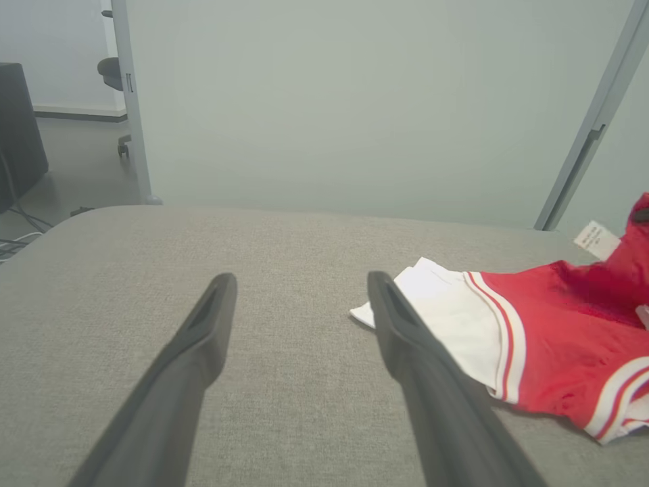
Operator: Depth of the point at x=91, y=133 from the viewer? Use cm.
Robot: 211.7 centimetres.
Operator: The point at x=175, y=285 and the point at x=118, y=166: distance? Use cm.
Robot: About 173.4 centimetres, straight-line.
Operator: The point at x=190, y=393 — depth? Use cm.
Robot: 6.7 centimetres, roughly.
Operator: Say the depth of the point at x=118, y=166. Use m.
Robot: Its depth is about 1.689 metres.
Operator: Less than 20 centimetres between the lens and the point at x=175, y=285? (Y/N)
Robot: N
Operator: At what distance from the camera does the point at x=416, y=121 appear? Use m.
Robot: I'd estimate 0.743 metres.
